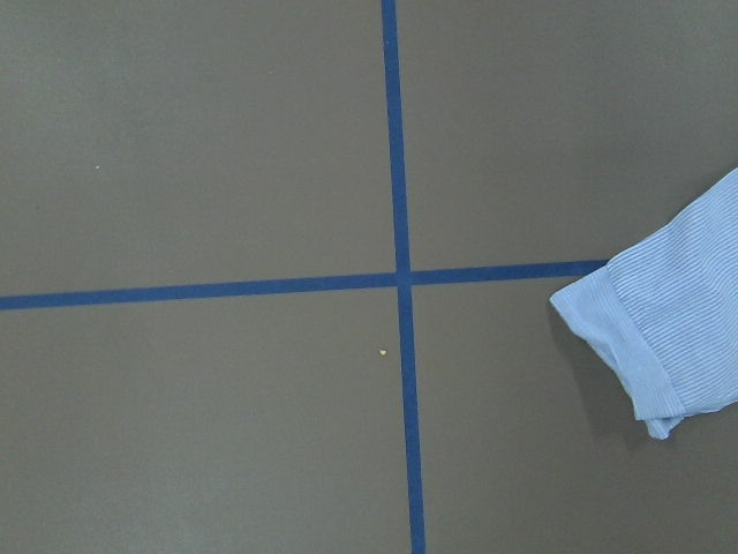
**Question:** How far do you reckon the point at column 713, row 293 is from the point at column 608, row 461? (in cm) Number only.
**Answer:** 13.1

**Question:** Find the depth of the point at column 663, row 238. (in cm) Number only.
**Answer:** 35.8

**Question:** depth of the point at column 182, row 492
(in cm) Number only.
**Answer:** 38.6

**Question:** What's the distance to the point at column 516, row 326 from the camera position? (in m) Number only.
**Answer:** 0.368

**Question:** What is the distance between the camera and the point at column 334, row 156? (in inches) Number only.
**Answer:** 14.8

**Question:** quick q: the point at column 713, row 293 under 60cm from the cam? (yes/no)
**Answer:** yes

